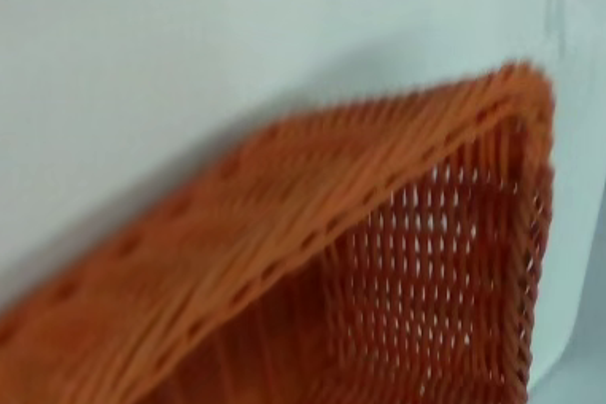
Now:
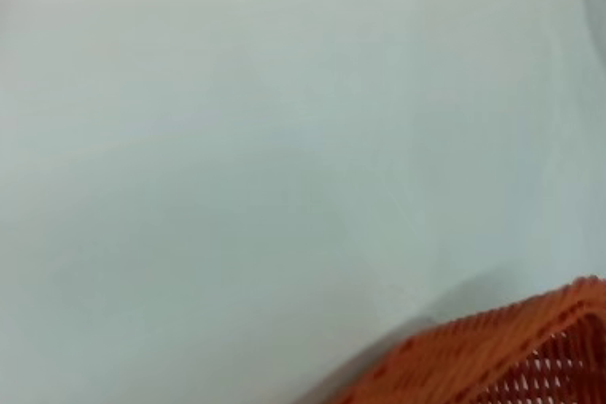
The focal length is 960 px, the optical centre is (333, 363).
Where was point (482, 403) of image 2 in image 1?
[360, 216]
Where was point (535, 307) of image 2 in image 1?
[447, 100]
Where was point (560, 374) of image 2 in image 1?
[461, 188]
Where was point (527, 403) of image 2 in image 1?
[414, 221]
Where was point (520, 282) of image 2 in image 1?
[420, 59]
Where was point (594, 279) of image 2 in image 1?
[526, 66]
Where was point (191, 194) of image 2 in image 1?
out of view
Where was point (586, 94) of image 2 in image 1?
out of view
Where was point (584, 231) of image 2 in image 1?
[501, 0]
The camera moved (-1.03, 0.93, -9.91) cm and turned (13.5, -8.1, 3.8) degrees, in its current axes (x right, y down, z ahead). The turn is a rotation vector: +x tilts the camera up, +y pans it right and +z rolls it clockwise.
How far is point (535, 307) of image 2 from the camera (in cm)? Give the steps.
In image 1: (447, 100)
Lens distortion: small
Corrected for the turn = (447, 100) rotated by (-13.5, 8.1, -3.8) degrees = (571, 318)
Shift in x = 571 - 535 = 36 px
Pixels from centre = 571 - 333 = 238 px
Depth = (focal length * move right - pixels from centre * move ahead) / shift = (960 * (-1.03) - 238 * (-9.91)) / 36 = (-988.8 - (-2358.58)) / 36 = 1369.78 / 36 = 38.0 cm
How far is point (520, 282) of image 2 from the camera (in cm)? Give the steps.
In image 1: (420, 59)
Lens distortion: small
Corrected for the turn = (420, 59) rotated by (-13.5, 8.1, -3.8) degrees = (540, 282)
Shift in x = 540 - 520 = 20 px
Pixels from centre = 540 - 333 = 207 px
Depth = (focal length * move right - pixels from centre * move ahead) / shift = (960 * (-1.03) - 207 * (-9.91)) / 20 = (-988.8 - (-2051.37)) / 20 = 1062.57 / 20 = 53.1 cm
